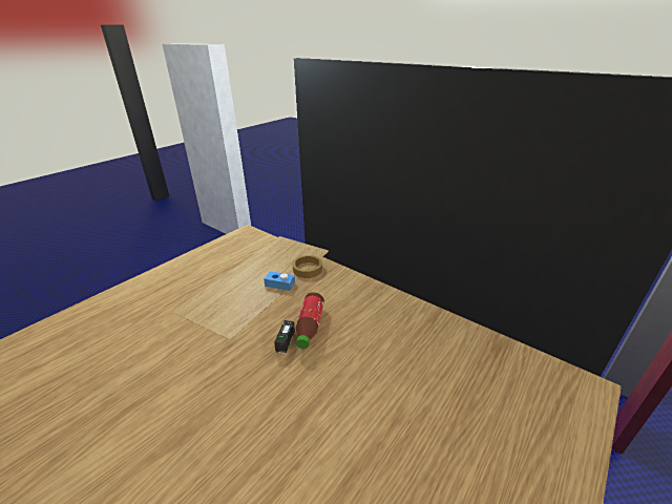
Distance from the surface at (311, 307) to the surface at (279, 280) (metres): 0.175
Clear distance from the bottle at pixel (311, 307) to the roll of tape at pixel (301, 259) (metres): 0.131
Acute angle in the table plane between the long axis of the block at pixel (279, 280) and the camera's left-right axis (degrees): 16
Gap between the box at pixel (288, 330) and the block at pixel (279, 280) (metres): 0.156
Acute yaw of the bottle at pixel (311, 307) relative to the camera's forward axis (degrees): 7
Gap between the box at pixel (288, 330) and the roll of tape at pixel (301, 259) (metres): 0.221
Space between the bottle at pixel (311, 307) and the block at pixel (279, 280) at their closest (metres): 0.085
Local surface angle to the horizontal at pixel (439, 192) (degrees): 90
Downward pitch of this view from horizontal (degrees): 32
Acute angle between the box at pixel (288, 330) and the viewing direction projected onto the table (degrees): 11
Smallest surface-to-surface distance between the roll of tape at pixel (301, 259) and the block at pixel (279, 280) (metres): 0.030
